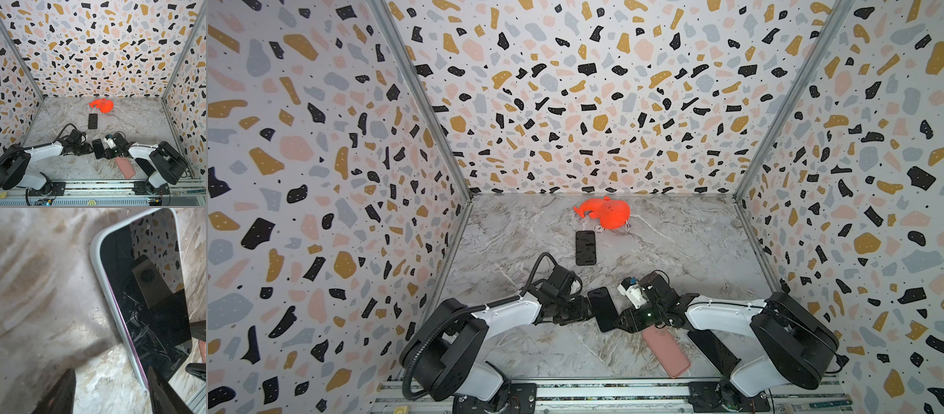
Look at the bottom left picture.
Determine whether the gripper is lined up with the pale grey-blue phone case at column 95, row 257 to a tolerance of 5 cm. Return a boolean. False
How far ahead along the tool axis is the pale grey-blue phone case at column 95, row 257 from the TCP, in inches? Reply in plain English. In the gripper's forward direction, the gap from the tips to the pale grey-blue phone case at column 95, row 257 measures 0.8 in.
